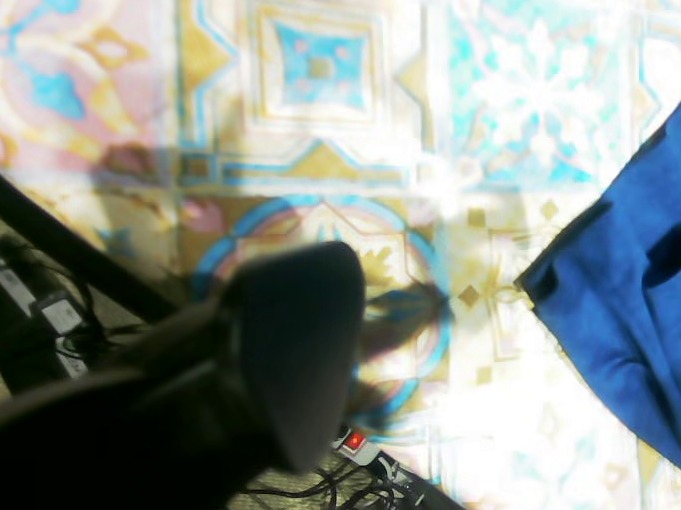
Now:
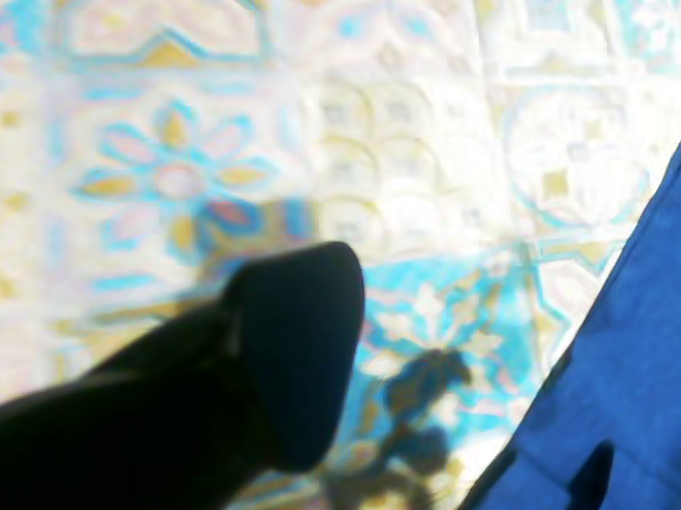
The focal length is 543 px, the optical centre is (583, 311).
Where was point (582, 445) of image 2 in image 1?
[661, 220]
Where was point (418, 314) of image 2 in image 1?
[531, 50]
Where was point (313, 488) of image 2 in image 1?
[420, 190]
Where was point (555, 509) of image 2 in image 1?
[639, 264]
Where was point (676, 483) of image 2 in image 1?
out of view
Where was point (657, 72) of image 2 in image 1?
out of view
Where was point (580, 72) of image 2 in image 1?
out of view
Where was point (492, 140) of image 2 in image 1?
out of view
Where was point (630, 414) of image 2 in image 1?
out of view
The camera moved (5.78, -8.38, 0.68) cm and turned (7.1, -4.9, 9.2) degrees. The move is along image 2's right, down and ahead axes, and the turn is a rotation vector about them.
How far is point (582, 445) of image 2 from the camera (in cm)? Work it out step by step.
Match in image 1: (661, 220)
Lens distortion: small
Without the rotation = (661, 220) rotated by (-7.1, 4.9, -9.2) degrees = (697, 272)
Disparity in y = 272 - 445 = -173 px
Pixels from centre = 272 - 311 = -39 px
Depth = (focal length * move down - pixels from centre * move ahead) / disparity = (543 * (-8.38) - (-39) * 0.68) / (-173) = (-4550.34 - (-26.52)) / (-173) = -4523.82 / (-173) = 26.1 cm
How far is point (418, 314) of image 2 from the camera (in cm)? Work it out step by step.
Match in image 1: (531, 50)
Lens distortion: small
Without the rotation = (531, 50) rotated by (-7.1, 4.9, -9.2) degrees = (545, 137)
Disparity in y = 137 - 314 = -177 px
Pixels from centre = 137 - 311 = -174 px
Depth = (focal length * move down - pixels from centre * move ahead) / disparity = (543 * (-8.38) - (-174) * 0.68) / (-177) = (-4550.34 - (-118.32)) / (-177) = -4432.02 / (-177) = 25.0 cm
